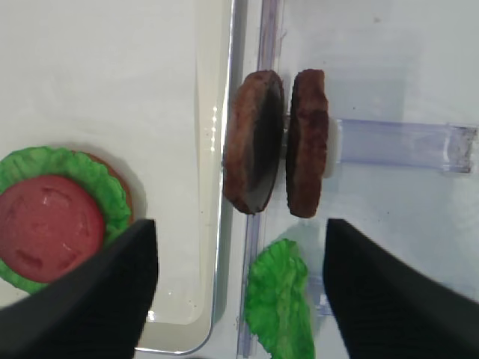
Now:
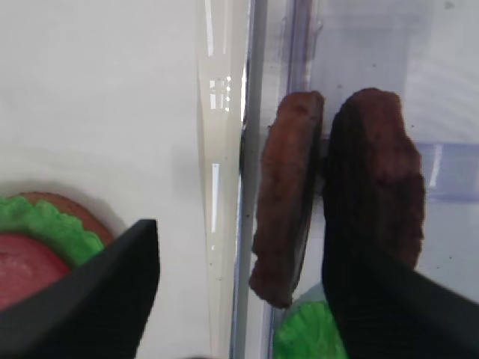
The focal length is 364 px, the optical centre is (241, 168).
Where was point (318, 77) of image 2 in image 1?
[283, 69]
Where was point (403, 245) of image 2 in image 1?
[314, 154]
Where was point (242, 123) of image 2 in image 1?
[228, 102]
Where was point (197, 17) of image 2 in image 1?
[197, 25]
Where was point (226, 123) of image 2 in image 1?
[216, 102]
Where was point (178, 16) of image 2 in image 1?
[183, 25]
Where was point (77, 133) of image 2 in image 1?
[107, 107]
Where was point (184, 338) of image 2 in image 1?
[179, 273]
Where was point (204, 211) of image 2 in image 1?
[198, 169]
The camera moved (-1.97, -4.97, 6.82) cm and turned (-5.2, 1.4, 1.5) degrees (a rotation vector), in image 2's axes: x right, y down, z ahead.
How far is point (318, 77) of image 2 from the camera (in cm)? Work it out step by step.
Same point in image 1: (283, 69)
Lens distortion: small
With the camera's turn undone = (283, 69) rotated by (5.2, -1.4, -1.5) degrees = (272, 32)
Shift in x = 272 − 318 = -46 px
Pixels from centre = 272 − 241 = 31 px
Depth = (focal length × move right − pixels from centre × move ahead) / shift = (364 × (-1.97) − 31 × 6.82) / (-46) = (-717.08 − 211.42) / (-46) = -928.5 / (-46) = 20.2 cm
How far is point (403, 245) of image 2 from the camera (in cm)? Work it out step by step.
Same point in image 1: (314, 154)
Lens distortion: small
With the camera's turn undone = (314, 154) rotated by (5.2, -1.4, -1.5) degrees = (304, 119)
Shift in y = 119 − 245 = -126 px
Pixels from centre = 119 − 168 = -49 px
Depth = (focal length × move down − pixels from centre × move ahead) / shift = (364 × (-4.97) − (-49) × 6.82) / (-126) = (-1809.08 − (-334.18)) / (-126) = -1474.9 / (-126) = 11.7 cm
